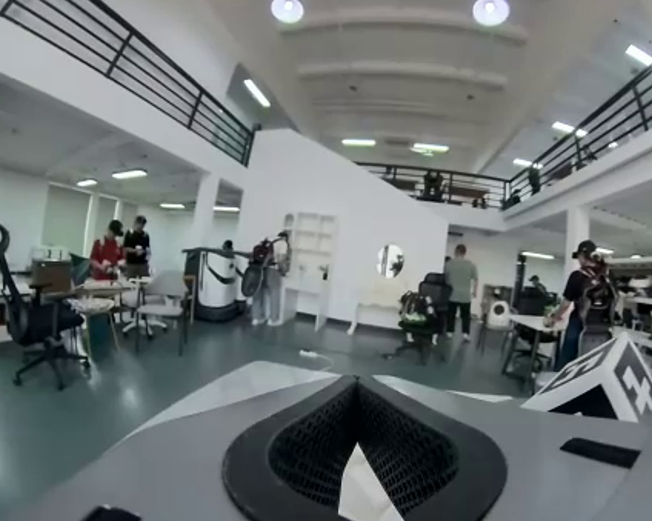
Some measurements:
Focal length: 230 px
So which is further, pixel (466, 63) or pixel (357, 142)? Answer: pixel (357, 142)
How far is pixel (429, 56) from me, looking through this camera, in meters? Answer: 3.74
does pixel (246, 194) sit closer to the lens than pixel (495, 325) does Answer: no
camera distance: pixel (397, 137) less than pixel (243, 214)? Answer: no
